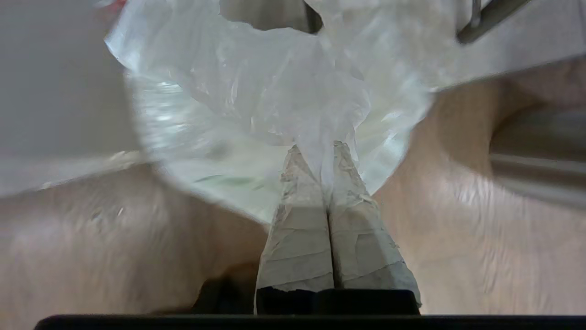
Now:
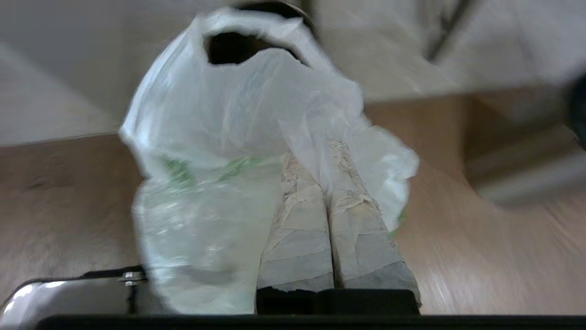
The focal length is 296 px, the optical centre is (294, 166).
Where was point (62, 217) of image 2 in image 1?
[127, 240]
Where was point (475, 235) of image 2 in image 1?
[498, 224]
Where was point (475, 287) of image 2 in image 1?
[494, 268]
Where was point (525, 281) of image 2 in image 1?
[542, 261]
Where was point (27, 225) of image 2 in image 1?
[103, 250]
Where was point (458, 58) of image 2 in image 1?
[494, 31]
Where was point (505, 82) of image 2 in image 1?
[549, 54]
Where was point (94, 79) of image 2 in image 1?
[111, 107]
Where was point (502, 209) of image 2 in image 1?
[528, 197]
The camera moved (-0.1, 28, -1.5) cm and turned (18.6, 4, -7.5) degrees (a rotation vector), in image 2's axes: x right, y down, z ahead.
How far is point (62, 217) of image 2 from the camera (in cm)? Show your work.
Match in image 1: (127, 240)
Lens distortion: small
With the camera's turn undone = (127, 240) rotated by (-18.6, -4, 7.5) degrees = (55, 332)
Disparity in y = 332 − 217 = 115 px
Pixels from centre = 332 − 166 = 166 px
Depth = (focal length × move down − pixels from centre × move ahead) / disparity = (296 × 28 − 166 × (-1.5)) / 115 = (8288 − (-249)) / 115 = 8537 / 115 = 74.2 cm
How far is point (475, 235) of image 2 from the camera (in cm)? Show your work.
Match in image 1: (498, 224)
Lens distortion: small
With the camera's turn undone = (498, 224) rotated by (-18.6, -4, 7.5) degrees = (478, 358)
Disparity in y = 358 − 235 = 123 px
Pixels from centre = 358 − 166 = 192 px
Depth = (focal length × move down − pixels from centre × move ahead) / disparity = (296 × 28 − 192 × (-1.5)) / 123 = (8288 − (-288)) / 123 = 8576 / 123 = 69.7 cm
